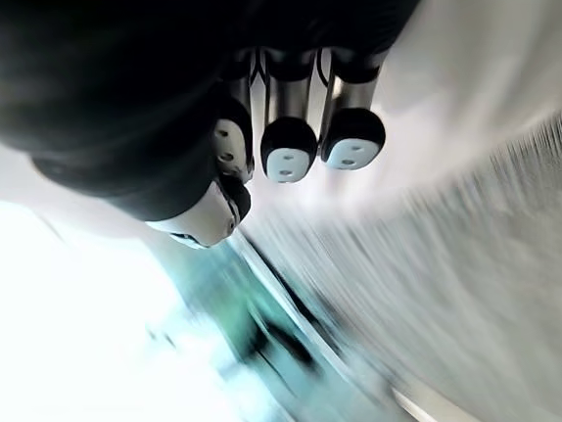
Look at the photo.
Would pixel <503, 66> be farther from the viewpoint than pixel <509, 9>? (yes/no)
yes
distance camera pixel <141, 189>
7.7cm
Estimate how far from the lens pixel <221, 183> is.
12.9cm
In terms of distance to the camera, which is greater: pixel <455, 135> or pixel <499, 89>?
pixel <455, 135>
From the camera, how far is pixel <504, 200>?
23.3cm
